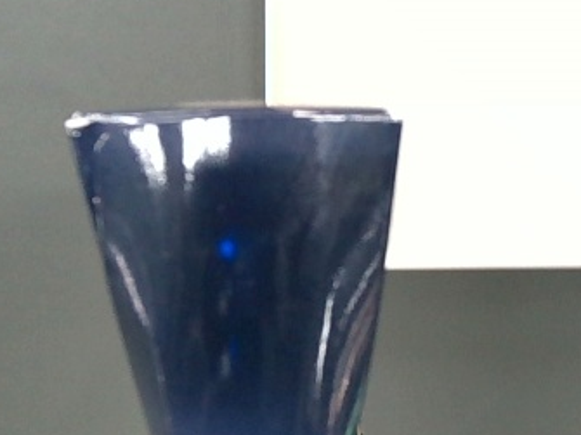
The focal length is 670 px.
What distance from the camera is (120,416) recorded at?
1.378ft

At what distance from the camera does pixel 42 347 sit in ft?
1.347

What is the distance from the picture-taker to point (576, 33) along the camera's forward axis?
1.235 feet

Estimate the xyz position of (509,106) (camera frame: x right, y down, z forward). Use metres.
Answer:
(0.126, -0.064, 0.384)

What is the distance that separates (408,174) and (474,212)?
47 mm

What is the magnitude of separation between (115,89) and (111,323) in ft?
0.454

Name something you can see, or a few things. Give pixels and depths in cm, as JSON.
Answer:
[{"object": "tray", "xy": [573, 35], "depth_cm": 37.7}, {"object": "navy cookie box", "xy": [238, 328], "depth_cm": 8.7}]

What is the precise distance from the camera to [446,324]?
1.351 ft

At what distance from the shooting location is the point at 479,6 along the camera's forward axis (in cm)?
37.2

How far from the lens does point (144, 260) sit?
86mm

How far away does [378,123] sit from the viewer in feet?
0.282

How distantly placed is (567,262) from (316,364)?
35.7 cm

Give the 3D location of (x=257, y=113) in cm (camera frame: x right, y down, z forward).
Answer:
(-0.4, -1.3, 8.3)

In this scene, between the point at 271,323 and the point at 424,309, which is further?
the point at 424,309

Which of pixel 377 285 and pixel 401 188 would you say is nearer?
pixel 377 285

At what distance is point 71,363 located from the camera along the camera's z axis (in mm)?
413
